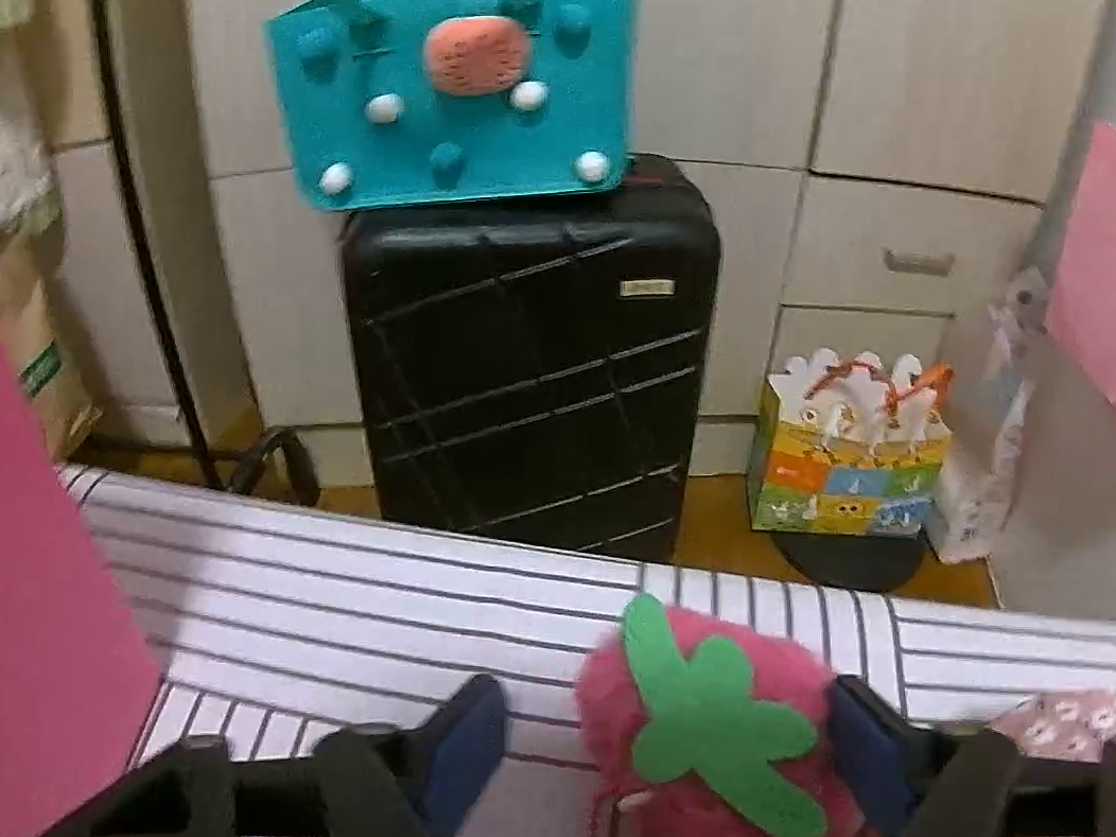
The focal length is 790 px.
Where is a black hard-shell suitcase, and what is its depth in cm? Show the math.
Pixel: (529, 342)
Endpoints: (348, 313), (703, 366)
Size in the image = √((703 - 348)² + (366 - 313)²) = 359 px
Actual size ≈ 34.1 cm
Distance = focal length · actual size / size in the image = 790 · 34.1 / 359 = 75.0 cm
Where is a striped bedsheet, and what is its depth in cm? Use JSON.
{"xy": [293, 624], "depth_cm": 18.8}
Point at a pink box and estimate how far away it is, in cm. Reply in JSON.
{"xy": [40, 682], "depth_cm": 11.9}
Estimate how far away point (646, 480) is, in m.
0.851
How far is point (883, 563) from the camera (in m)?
1.083
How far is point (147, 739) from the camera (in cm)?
15.7
